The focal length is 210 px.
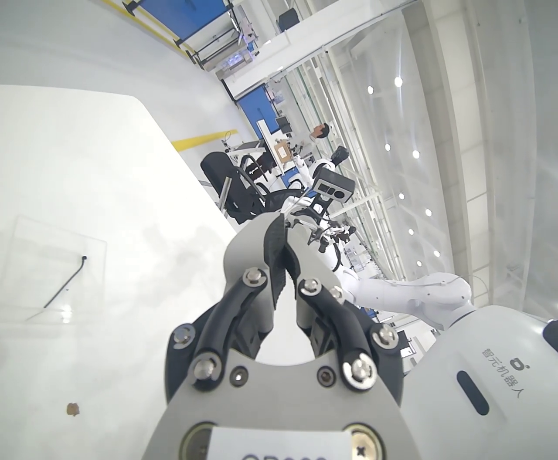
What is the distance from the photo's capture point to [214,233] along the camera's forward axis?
60.3cm

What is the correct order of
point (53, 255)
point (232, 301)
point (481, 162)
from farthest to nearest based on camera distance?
point (481, 162), point (53, 255), point (232, 301)

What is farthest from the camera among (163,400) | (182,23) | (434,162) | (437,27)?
(434,162)

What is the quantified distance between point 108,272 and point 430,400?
57.0 centimetres

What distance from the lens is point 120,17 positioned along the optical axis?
1.942 meters

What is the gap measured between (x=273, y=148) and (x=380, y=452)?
2515 millimetres

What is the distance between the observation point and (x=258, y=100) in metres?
4.929

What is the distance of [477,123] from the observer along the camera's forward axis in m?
3.133

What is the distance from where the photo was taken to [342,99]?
517.0 cm

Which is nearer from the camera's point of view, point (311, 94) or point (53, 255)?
point (53, 255)

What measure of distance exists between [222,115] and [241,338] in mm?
4626

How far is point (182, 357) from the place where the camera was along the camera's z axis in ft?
0.218

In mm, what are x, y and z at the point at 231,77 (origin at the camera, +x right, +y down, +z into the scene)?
(-1150, -3328, 4424)

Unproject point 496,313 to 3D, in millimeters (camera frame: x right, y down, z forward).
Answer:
(414, 164, 375)

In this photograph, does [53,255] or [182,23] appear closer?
[53,255]

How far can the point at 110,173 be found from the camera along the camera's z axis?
0.357 meters

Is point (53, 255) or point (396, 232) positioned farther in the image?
point (396, 232)

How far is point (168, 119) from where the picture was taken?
2.079 meters

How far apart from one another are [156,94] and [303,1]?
4001 mm

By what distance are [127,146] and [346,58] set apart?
588.5cm

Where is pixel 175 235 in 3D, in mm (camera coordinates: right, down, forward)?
(-235, 13, 447)

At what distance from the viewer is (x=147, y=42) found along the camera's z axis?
232.0 cm

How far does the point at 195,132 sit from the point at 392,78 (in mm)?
3904
